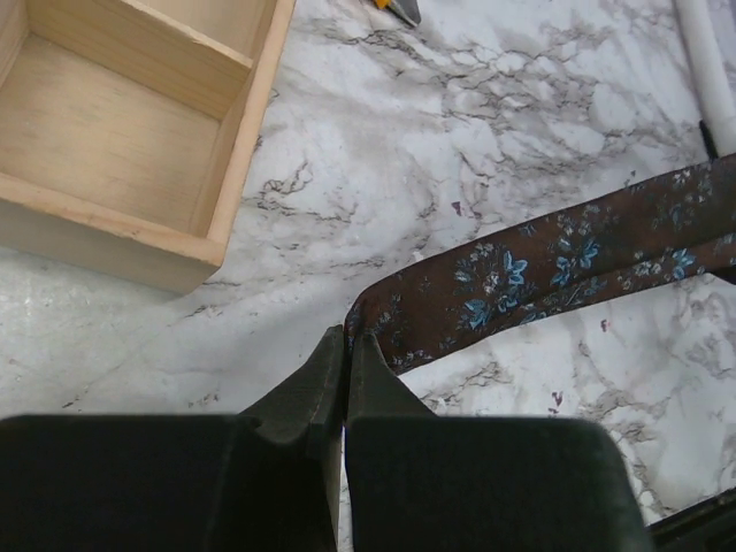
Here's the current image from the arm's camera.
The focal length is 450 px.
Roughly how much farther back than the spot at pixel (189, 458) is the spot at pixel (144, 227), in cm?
Roughly 9.1 centimetres.
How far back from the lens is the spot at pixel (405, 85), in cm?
Estimated at 26.3 centimetres.
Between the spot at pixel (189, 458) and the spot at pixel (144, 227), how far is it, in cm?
I'd say 10.7 centimetres.
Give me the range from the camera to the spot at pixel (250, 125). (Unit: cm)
I'd estimate 14.6 centimetres.
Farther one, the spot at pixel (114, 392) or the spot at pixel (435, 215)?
I think the spot at pixel (435, 215).
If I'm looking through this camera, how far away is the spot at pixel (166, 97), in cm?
Roughly 18.4 centimetres from the viewpoint.
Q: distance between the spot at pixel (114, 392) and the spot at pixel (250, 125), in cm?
Close to 10.4 centimetres.
